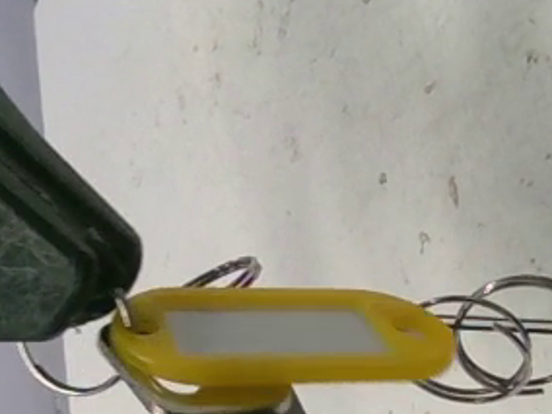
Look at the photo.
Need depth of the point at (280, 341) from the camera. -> 4.4 inches
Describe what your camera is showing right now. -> A yellow plastic key tag with a blank label lies among metal rings on a speckled whitish surface, with a dark green object at the left edge.
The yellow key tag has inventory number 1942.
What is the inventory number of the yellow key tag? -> 1942
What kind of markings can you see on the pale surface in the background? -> Small brownish specks and smudges
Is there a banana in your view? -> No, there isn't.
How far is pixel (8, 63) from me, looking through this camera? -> 36.7 inches
